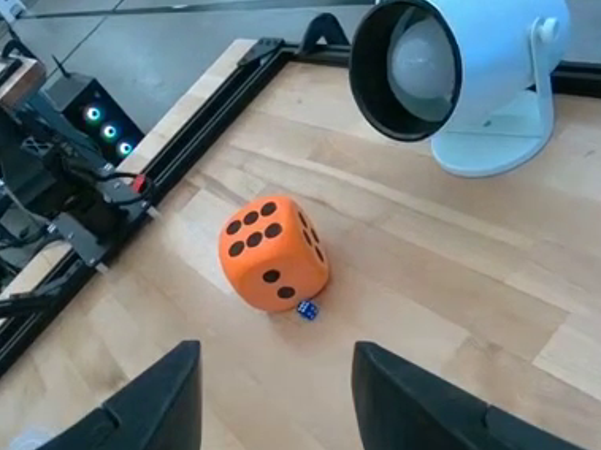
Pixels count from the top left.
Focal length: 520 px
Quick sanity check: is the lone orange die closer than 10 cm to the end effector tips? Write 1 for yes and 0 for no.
0
